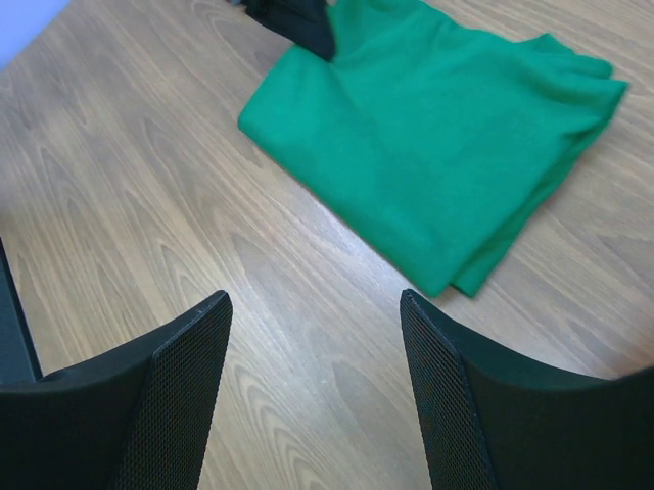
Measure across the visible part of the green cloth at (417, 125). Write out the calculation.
Physical span ≈ 19.8 cm
Edges: (344, 220), (489, 33)
Apparent span = √((489 − 344)² + (220 − 33)²) = 237 px
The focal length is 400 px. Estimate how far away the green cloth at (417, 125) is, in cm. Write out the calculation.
Depth = focal length × physical span / apparent span = 400 × 19.8 / 237 = 33.4 cm
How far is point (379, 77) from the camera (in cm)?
36.3
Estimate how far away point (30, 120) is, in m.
0.575
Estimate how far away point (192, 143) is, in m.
0.440
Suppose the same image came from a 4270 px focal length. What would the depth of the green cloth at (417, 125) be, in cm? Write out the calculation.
Depth = focal length × physical span / apparent span = 4270 × 19.8 / 237 = 356.7 cm
